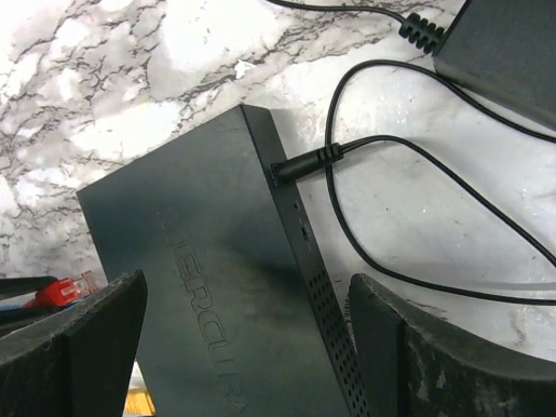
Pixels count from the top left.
Prompt: How much further from the lens than the surface at (337, 97) is the surface at (49, 184), in centimeters?
Response: 7.8 cm

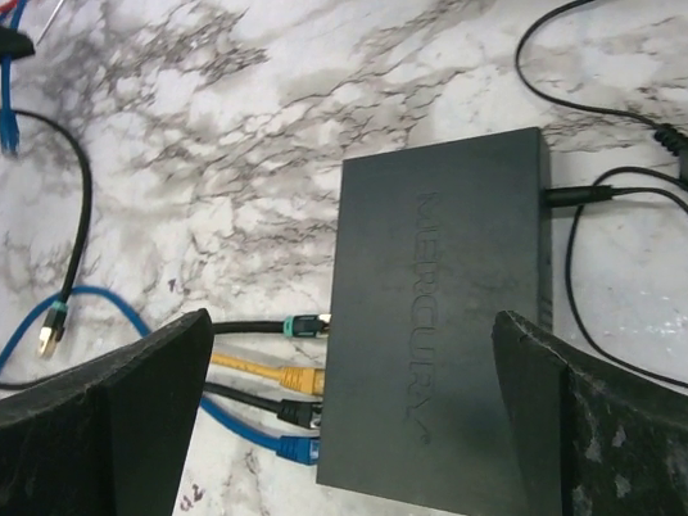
Prompt: How much further from the lens than the surface at (379, 437) is the surface at (460, 60), in centimeters?
Response: 4.9 cm

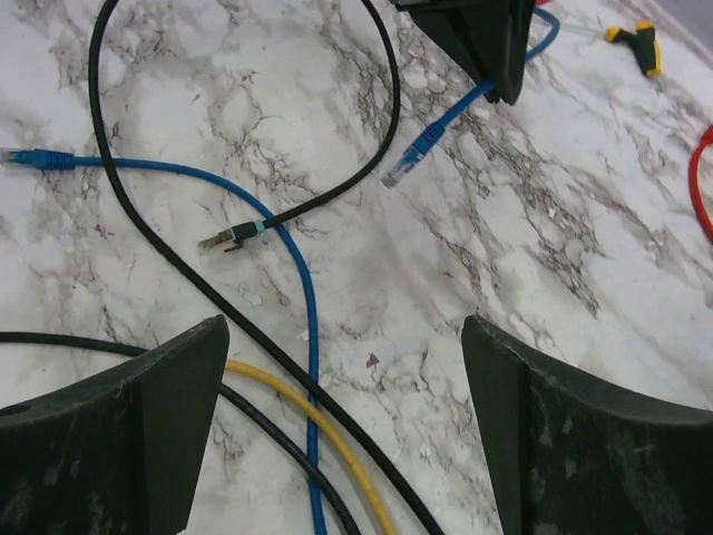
Prompt: How much further from the lens than the surface at (569, 195) is the surface at (650, 86), in centimeters?
Response: 8.5 cm

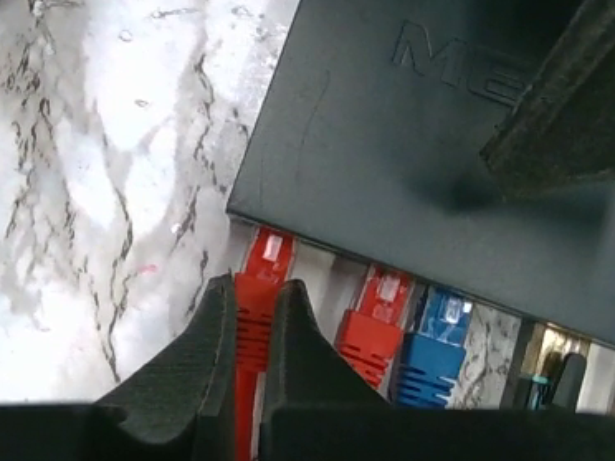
Prompt: How much further from the lens than the surface at (480, 223) is the surface at (341, 260), in centimeters?
Response: 2.5 cm

